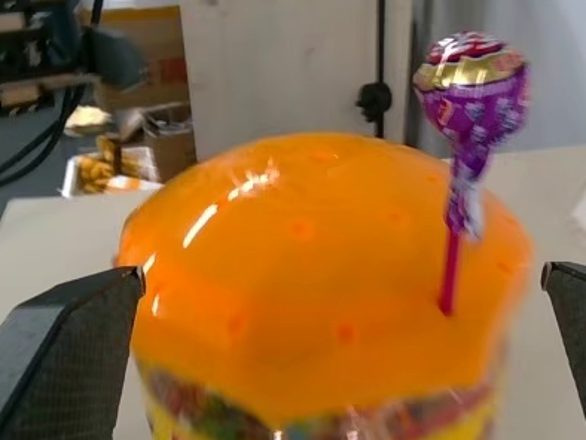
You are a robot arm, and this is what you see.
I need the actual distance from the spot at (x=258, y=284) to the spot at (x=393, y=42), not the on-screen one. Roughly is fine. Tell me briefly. Best guess: 37 in.
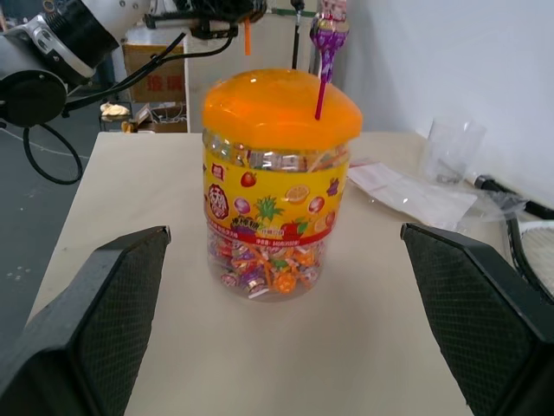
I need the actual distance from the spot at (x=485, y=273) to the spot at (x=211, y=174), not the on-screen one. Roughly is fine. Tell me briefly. Best guess: 9 in.
